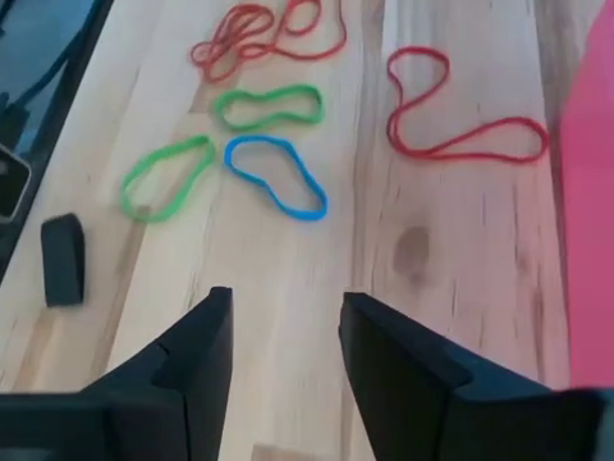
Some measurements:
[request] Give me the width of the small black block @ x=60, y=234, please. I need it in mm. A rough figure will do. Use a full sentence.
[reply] To fit around the small black block @ x=60, y=234, the fingers should spread 22 mm.
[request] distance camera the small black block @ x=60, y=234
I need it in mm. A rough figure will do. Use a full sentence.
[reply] The camera is separated from the small black block @ x=60, y=234 by 248 mm.
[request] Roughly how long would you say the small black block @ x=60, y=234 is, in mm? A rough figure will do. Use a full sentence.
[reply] In the real world, the longest dimension of the small black block @ x=60, y=234 is about 53 mm.
